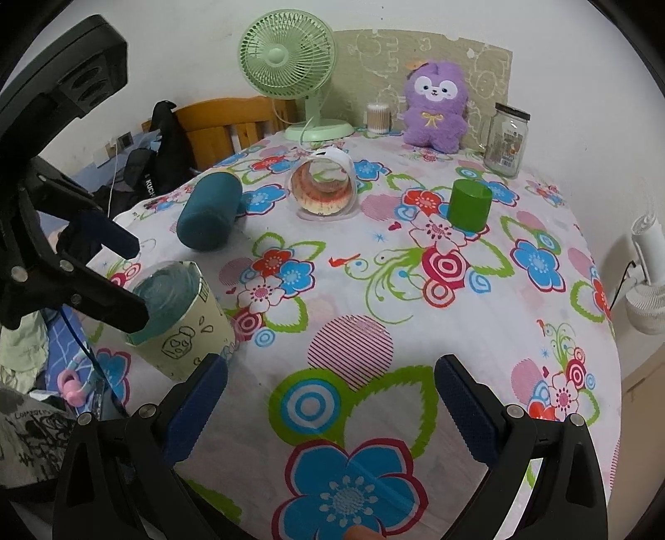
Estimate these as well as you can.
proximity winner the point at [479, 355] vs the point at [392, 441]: point at [392, 441]
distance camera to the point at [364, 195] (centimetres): 32
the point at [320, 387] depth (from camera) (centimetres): 16
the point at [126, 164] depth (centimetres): 77
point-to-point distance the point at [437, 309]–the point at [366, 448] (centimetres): 12
